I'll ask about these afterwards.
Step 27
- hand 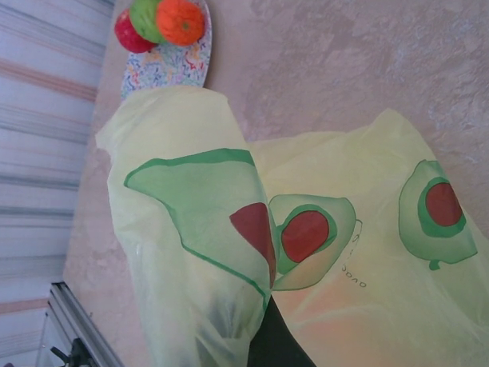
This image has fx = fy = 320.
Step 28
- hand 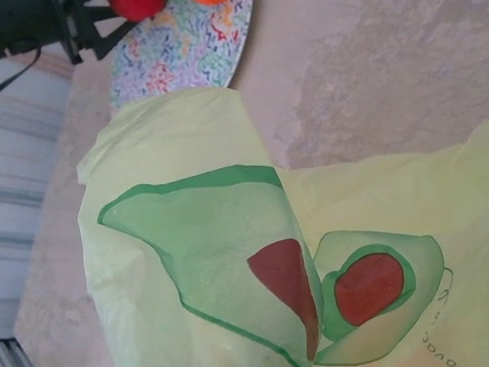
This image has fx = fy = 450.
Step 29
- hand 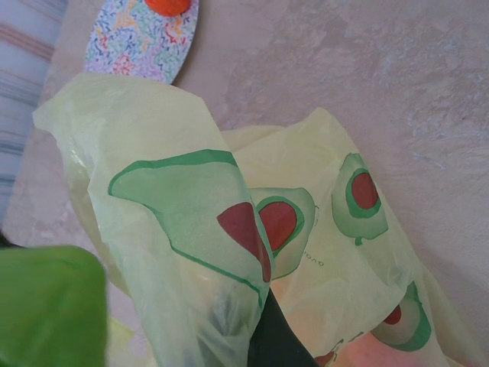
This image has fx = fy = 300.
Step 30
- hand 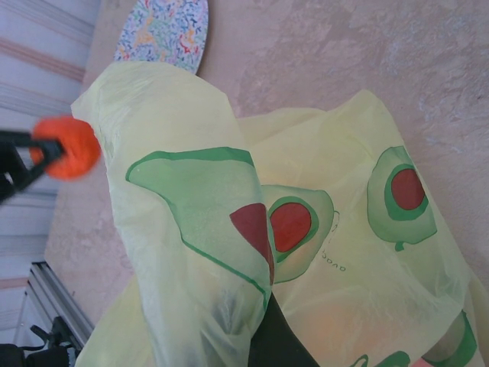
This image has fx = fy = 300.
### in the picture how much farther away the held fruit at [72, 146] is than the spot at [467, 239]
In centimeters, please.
5.4

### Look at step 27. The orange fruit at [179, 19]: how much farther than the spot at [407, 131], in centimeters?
15.5

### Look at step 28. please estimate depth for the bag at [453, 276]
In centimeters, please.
22.8

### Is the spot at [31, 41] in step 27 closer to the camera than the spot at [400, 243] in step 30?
No.

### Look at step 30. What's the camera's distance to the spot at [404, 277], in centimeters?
19.5

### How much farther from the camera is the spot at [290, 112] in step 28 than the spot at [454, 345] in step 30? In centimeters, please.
17.7

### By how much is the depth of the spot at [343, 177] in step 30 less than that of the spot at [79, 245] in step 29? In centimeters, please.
22.8

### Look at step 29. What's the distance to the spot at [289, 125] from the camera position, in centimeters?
29.0

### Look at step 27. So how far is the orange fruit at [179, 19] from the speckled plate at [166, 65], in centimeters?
10.4

